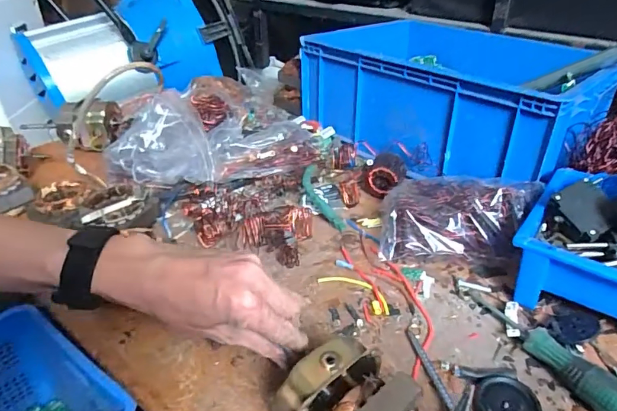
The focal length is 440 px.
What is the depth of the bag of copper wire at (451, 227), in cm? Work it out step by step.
Opposite edges: (381, 206), (527, 213)
Physical span ≈ 19.1 cm
Span in the image = sqrt((527 - 381)^2 + (213 - 206)^2) = 146 px
Depth = focal length * physical span / span in the image = 440 * 19.1 / 146 = 57.6 cm
